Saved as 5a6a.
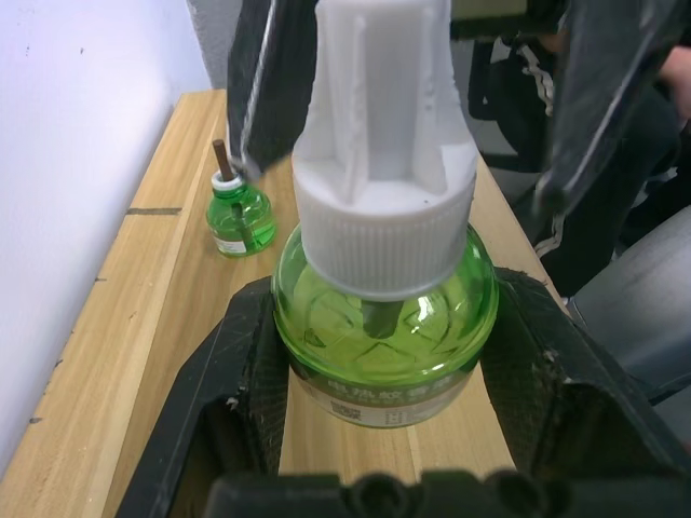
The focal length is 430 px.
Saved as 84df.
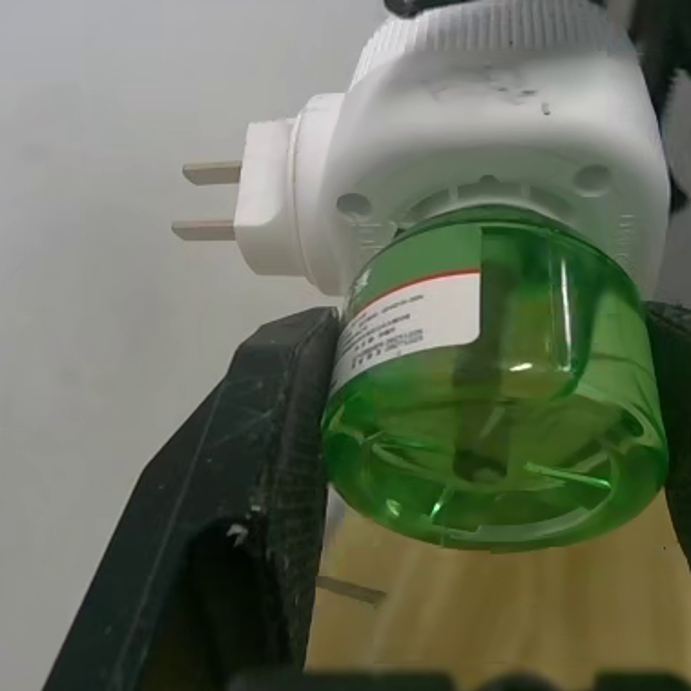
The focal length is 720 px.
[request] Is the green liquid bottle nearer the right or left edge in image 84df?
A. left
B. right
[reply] B. right
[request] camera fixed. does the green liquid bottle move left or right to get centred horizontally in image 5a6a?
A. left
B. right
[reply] B. right
